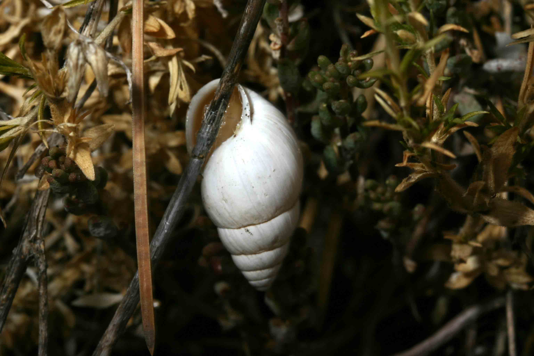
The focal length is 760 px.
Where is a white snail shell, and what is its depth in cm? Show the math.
Location: (251, 183)
Edges: (237, 85), (266, 288)
Size in pixels = sqrt((266 - 237)^2 + (288 - 85)^2) = 205 px
True size ≈ 2.3 cm
Distance = focal length * true size / size in pixels = 760 * 2.3 / 205 = 8.5 cm
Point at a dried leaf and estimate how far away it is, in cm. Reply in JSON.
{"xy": [499, 159], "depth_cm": 8.1}
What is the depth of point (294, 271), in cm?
9.3
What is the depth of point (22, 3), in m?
0.101
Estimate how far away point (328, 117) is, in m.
0.087
